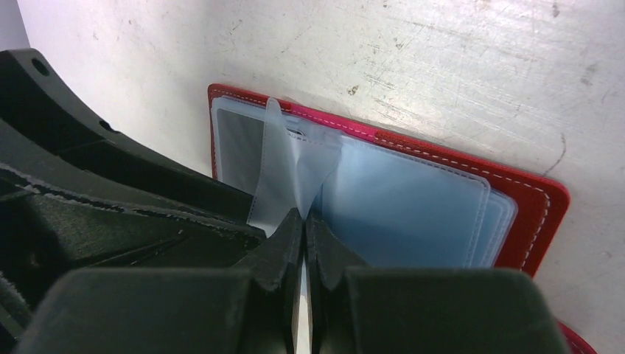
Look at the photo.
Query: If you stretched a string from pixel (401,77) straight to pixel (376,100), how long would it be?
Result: 12 mm
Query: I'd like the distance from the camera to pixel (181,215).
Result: 118 mm
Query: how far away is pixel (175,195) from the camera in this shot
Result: 148 mm
